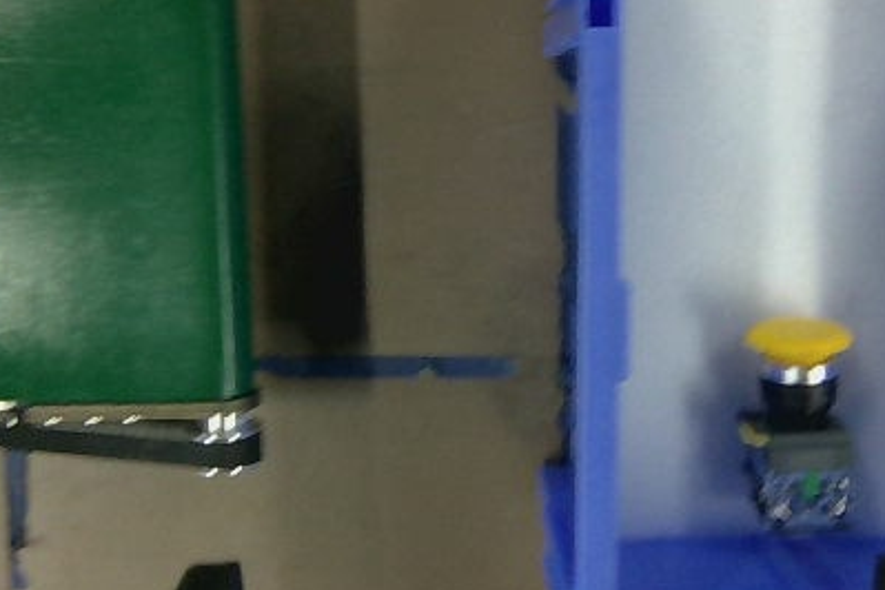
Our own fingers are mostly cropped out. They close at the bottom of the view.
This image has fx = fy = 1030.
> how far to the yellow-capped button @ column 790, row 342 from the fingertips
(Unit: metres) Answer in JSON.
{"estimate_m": 0.249}
